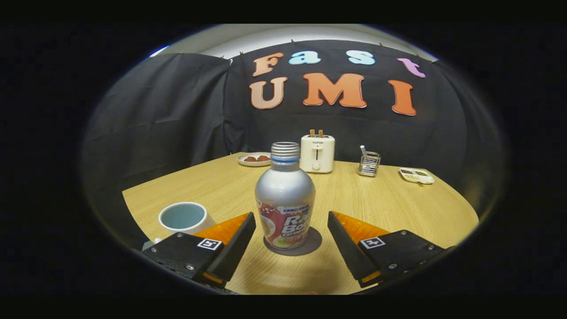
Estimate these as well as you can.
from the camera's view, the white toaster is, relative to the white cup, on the right.
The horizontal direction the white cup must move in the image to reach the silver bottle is right.
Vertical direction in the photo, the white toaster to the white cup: down.
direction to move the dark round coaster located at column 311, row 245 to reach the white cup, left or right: left
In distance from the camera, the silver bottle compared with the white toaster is closer.
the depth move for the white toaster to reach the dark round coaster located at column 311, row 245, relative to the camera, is closer
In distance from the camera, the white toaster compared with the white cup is farther.
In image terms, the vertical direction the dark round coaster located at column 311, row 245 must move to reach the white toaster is up.
